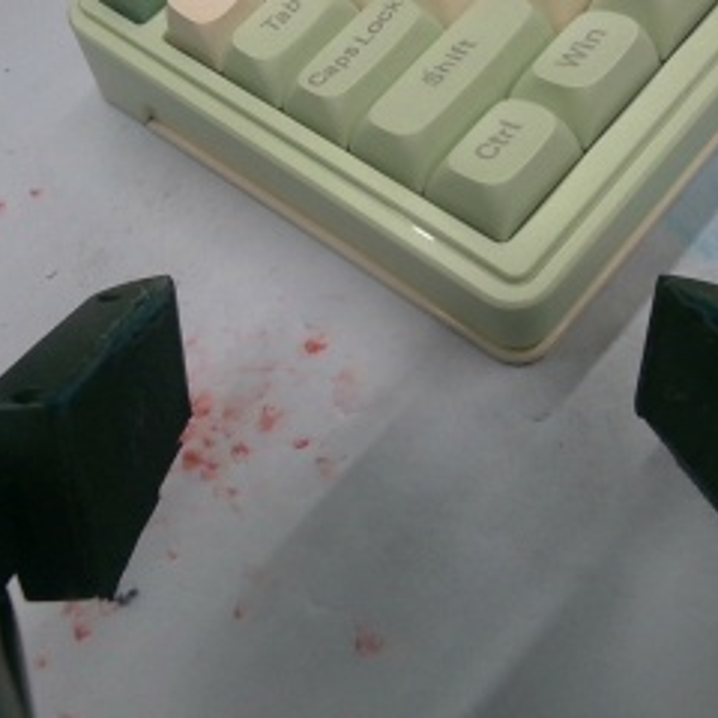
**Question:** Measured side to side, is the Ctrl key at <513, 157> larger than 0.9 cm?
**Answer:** yes

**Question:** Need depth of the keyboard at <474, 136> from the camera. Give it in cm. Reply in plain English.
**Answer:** The range from the camera to the keyboard at <474, 136> is 11.1 cm.

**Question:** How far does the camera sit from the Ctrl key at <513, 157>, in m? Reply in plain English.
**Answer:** Seen from the camera, the Ctrl key at <513, 157> lies at a depth of 0.107 m.

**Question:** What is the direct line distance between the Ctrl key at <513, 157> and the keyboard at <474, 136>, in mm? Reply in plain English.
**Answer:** The distance from the Ctrl key at <513, 157> to the keyboard at <474, 136> is 9 mm.

